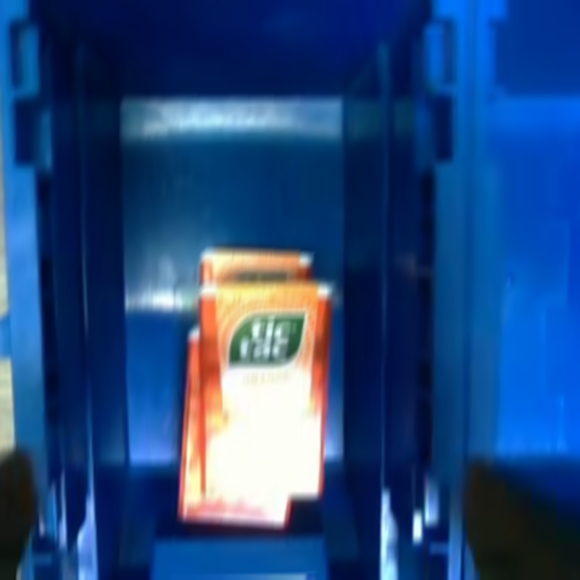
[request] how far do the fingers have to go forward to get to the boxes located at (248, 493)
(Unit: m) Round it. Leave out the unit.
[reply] 0.04
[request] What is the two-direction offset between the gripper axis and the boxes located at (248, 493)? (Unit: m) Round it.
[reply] right by 0.00, then down by 0.05
